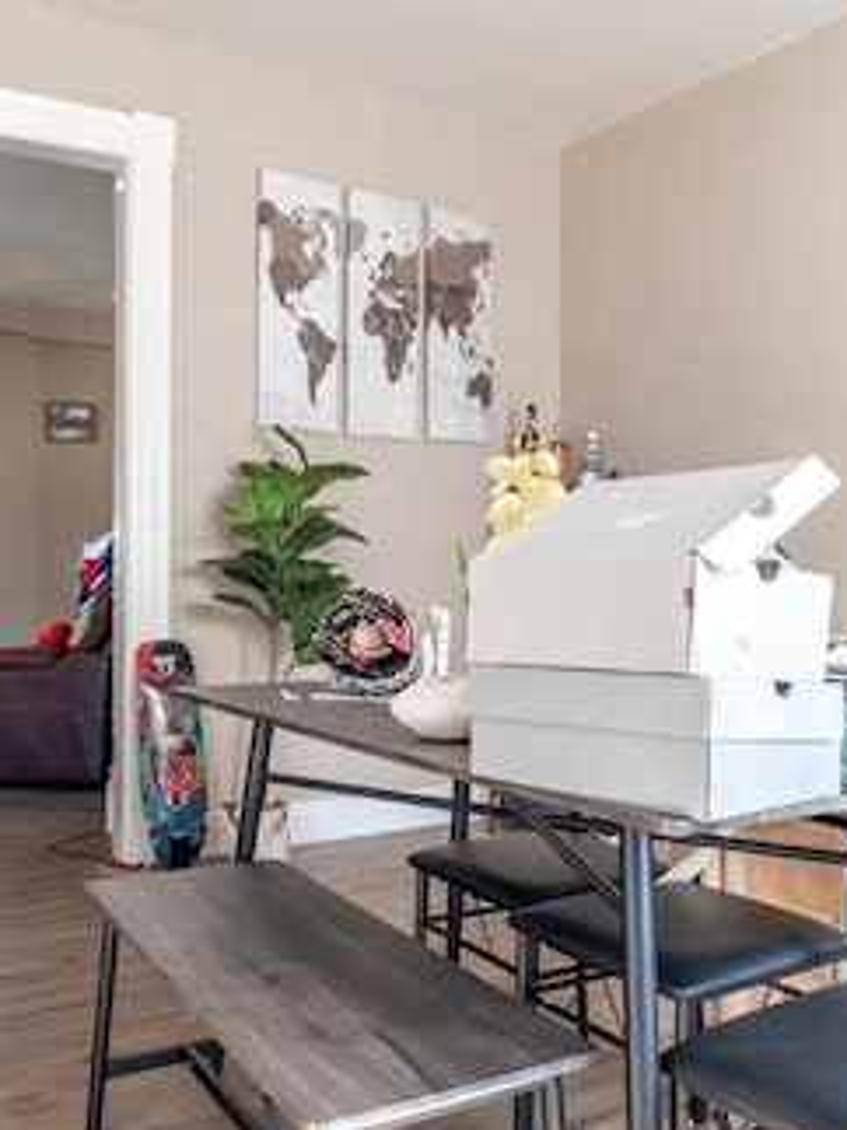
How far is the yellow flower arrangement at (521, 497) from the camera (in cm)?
185.5
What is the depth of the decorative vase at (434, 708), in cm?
162.6
